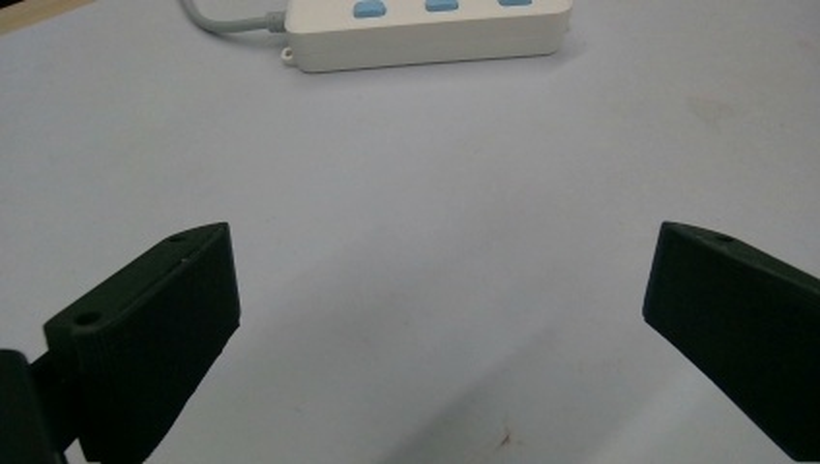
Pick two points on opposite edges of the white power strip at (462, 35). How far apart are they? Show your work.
Real size ≈ 16.0 cm
Opposite edges: (287, 35), (561, 35)
Size in the image = 561 - 287 = 274 px
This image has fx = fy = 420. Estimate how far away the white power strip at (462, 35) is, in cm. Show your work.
Distance from the camera = focal length * real size / size in the image = 420 * 16.0 / 274 = 24.5 cm
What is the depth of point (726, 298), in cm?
7.5
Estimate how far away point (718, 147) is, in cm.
20.6
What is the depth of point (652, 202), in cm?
19.3
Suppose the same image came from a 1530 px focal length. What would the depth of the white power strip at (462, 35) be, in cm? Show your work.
Distance from the camera = focal length * real size / size in the image = 1530 * 16.0 / 274 = 89.3 cm
